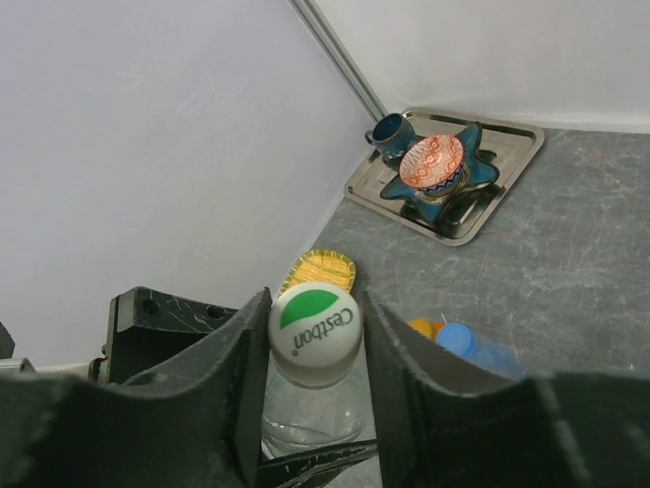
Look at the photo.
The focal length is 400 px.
### how far is the surface at (544, 226) from the surface at (194, 53) in real life
Roughly is fine.
about 25 inches

### Depth of the surface at (194, 53) from the viewer? Roughly is fine.
about 27 inches

### Kindly provide the distance between the surface at (536, 124) and the surface at (530, 29). Roughly is fine.
about 7 inches

### What's the depth to the surface at (536, 124)? Roughly is fine.
about 27 inches

